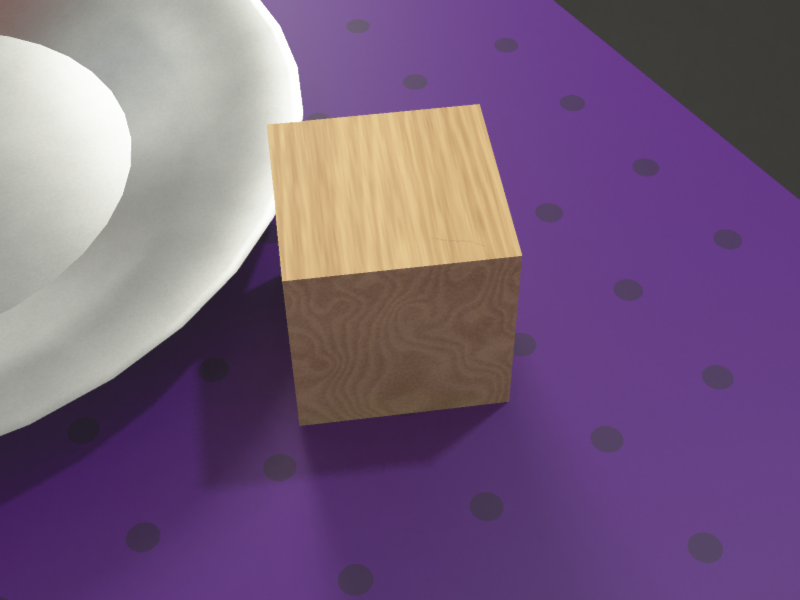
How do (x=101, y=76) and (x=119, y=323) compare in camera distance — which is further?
(x=101, y=76)

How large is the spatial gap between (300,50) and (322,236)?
151 millimetres

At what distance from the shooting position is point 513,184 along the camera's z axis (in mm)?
368

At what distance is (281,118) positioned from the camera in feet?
1.172

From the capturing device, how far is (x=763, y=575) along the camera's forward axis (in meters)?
0.280

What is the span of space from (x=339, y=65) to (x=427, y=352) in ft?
0.480

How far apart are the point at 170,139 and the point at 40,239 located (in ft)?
0.164

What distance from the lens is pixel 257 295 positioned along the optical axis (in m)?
0.339

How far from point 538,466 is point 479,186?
7.0 centimetres

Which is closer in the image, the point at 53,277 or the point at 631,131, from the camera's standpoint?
the point at 53,277

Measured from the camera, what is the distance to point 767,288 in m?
0.339

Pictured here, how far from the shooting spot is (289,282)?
10.64 inches

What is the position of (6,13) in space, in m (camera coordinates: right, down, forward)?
(-0.133, -0.097, 0.417)

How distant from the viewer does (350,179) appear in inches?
11.47

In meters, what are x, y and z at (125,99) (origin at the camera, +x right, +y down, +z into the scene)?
(-0.086, -0.063, 0.389)

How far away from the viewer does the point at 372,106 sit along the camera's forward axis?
0.393m

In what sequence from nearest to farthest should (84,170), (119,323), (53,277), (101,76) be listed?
(119,323) → (53,277) → (84,170) → (101,76)

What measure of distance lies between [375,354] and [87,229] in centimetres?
10.7

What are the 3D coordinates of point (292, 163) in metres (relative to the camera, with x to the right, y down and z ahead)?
(-0.026, -0.033, 0.295)

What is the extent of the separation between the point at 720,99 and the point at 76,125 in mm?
1245

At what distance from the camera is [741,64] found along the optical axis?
5.103ft

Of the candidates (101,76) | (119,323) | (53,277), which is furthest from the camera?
(101,76)
